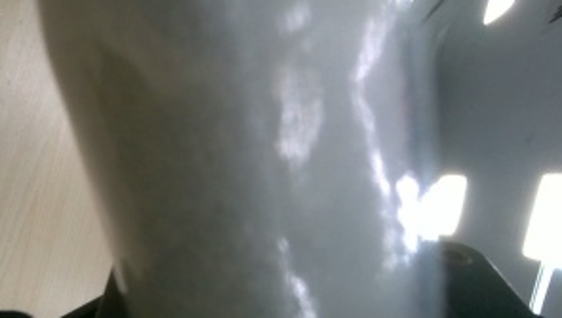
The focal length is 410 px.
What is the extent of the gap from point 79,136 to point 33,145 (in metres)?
0.054

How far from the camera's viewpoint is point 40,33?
0.720ft

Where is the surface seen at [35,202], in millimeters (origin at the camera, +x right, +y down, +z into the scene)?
(-162, 29, 256)

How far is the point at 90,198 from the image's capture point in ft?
1.106

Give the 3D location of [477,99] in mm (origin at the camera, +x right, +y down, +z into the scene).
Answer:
(1089, -330, 2437)

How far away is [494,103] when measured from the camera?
7.817 feet

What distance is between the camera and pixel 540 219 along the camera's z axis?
218.1cm

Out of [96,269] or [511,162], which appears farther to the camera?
[511,162]

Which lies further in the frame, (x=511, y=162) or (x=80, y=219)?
(x=511, y=162)

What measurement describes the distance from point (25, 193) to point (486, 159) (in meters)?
2.466

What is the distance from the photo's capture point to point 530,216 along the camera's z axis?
220.7 centimetres

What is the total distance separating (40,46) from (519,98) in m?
2.520

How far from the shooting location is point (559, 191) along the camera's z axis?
2.153m

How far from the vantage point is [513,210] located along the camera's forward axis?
7.390 ft

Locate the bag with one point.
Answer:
(265, 170)

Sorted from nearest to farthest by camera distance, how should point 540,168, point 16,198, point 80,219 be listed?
point 16,198 → point 80,219 → point 540,168

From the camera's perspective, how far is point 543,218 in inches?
85.50

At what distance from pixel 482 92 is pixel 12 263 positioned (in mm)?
2569
